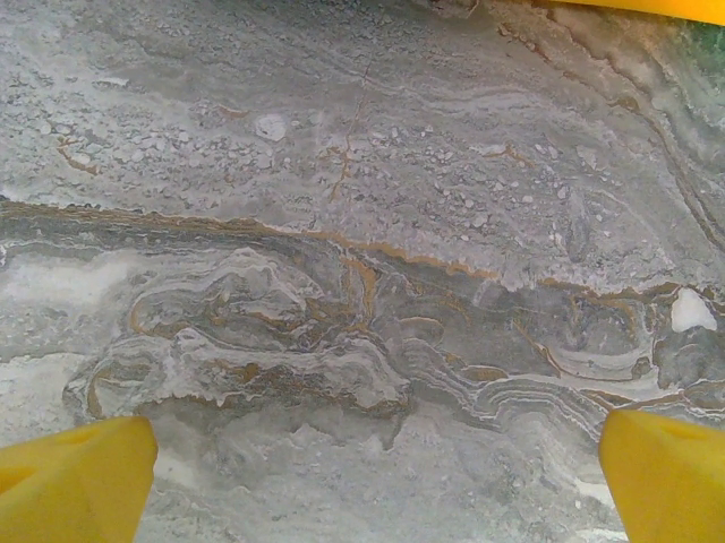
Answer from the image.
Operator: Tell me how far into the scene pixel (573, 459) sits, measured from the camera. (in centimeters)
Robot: 15.9
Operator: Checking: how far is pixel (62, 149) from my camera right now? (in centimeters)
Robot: 14.1
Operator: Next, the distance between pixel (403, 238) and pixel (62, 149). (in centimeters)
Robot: 11.6
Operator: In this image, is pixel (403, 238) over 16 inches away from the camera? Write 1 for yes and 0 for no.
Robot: 0
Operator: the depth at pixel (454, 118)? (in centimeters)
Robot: 17.1
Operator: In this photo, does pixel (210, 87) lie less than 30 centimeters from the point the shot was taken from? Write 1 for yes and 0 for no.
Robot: 1
